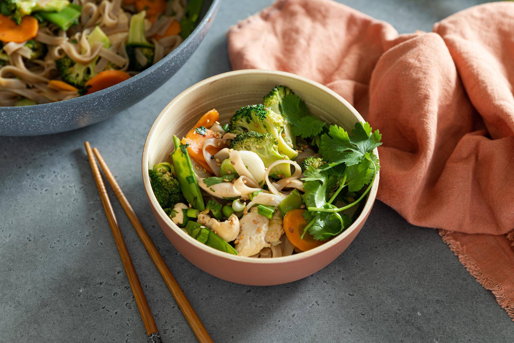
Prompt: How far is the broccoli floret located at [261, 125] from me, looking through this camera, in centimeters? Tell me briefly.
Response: Around 40.0 centimeters.

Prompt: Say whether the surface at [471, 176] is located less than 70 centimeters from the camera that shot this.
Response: Yes

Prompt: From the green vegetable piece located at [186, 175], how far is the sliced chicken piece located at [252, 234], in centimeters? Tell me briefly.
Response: Approximately 5.8 centimeters.

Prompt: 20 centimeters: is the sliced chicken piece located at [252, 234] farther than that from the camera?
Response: Yes

